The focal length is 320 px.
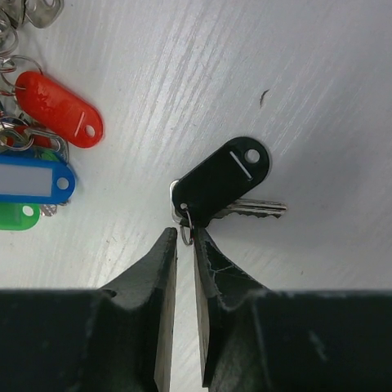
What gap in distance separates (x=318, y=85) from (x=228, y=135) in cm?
3.8

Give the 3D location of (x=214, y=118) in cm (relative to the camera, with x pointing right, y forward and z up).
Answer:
(0.8, 13.2, 3.2)

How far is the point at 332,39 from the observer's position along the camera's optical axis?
0.109 m

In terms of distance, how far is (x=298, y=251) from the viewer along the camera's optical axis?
0.142 metres

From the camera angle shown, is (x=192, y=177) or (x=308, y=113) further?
(x=192, y=177)

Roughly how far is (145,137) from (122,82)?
2.5 cm

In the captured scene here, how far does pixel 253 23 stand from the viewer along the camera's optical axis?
0.114 metres

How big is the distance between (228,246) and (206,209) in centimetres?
2.3

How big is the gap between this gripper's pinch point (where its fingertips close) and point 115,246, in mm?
49

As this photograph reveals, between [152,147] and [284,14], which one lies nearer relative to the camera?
[284,14]

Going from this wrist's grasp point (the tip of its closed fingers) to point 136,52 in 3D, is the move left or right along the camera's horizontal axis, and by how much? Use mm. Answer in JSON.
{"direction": "left", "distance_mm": 20}

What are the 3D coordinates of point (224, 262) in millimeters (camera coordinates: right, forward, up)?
(9, 99, -21)

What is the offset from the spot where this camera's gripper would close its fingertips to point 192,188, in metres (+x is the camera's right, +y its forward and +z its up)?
(0.004, -0.007, 0.020)

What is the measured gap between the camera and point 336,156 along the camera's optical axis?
0.122 meters

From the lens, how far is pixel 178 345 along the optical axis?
19.0cm

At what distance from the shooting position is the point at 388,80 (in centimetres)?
10.8

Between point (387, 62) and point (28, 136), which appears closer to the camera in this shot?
point (387, 62)

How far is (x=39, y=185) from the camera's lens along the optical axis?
5.99 inches

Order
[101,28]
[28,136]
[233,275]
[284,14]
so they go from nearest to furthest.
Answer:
[233,275]
[284,14]
[101,28]
[28,136]

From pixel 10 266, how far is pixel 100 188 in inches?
4.16

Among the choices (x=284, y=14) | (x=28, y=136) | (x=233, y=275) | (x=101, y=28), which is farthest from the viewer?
(x=28, y=136)

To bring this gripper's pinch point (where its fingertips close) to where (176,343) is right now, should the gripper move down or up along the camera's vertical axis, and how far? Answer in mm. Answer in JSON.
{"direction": "down", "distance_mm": 71}

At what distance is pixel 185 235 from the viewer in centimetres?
15.7

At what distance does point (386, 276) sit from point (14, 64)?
0.193m

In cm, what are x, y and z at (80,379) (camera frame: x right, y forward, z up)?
(-1.2, 3.1, -1.8)

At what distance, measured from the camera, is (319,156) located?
12.4cm

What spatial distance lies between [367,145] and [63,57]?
5.24 inches
